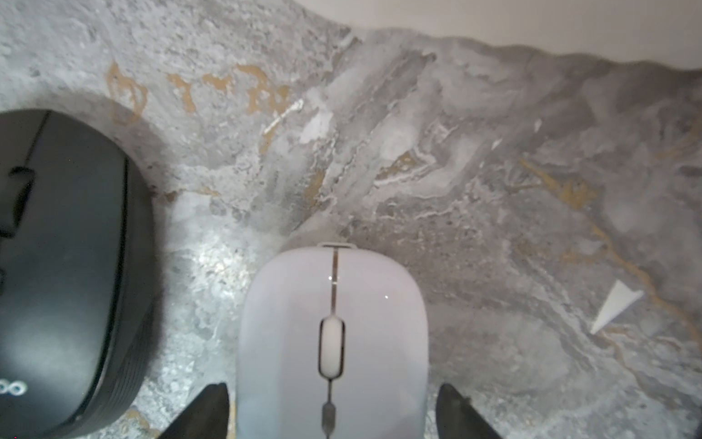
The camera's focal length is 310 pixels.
If I'm looking through this camera, how far away is the point at (143,277)? In millimeters, please.

approx. 89 mm

If I'm looking through this camera, how far away is the point at (59,137)? In millimeters, please.

approx. 78 mm

If I'm looking through this camera, how far away is the point at (310,5)? In millimeters, please.

approx. 86 mm

If I'm looking through this camera, how far away is the point at (472,324)? In millimeters, please.

approx. 105 mm

If I'm looking through this camera, how far away is the point at (665,108)? In millimeters, please.

approx. 94 mm

If I'm looking through this camera, how far away is the point at (307,105)? In millimeters, please.

approx. 91 mm

For this image, determine the depth of the point at (97,365). In millimeters, please.

approx. 78 mm

What distance separates the point at (310,5) from the point at (59,137)? In millimeters, please.

approx. 77 mm

